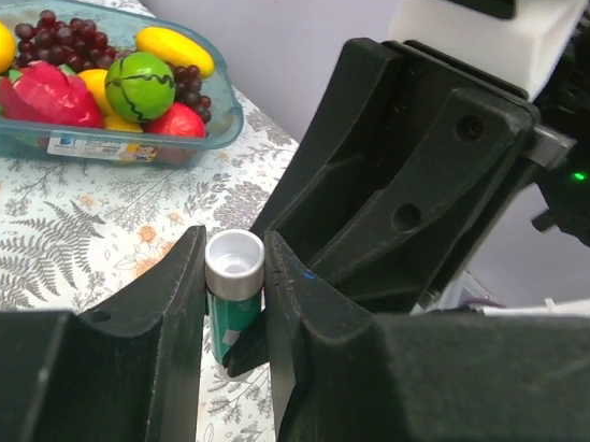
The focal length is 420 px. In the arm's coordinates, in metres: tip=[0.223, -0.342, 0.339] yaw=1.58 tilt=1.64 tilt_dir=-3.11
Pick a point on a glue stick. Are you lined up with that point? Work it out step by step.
Glue stick: at (233, 261)
Spot straight below the gripper: (85, 439)
Offset right in the picture ~ -0.003 m
Offset up in the picture ~ -0.014 m (measured in the arm's xy plane; from this camera angle, the point appears above the landing spot)
Picture right, in the arm's axes = (cos(yaw), sin(yaw)) = (cos(1.58), sin(1.58)) = (-0.009, 1.000)
Picture up, in the arm's axes = (-sin(yaw), cos(yaw)) = (-1.000, -0.009)
Move = offset right * picture right + offset up * picture up = -0.003 * (-0.009, 1.000) + (-0.014) * (-1.000, -0.009) = (0.014, -0.003) m
Target = tip + move = (0.223, -0.342) + (0.014, -0.003) = (0.237, -0.345) m
Length of the move = sqrt(0.014**2 + (-0.003)**2) = 0.014 m
Lined up (within 0.02 m)? 0.014 < 0.02, so yes
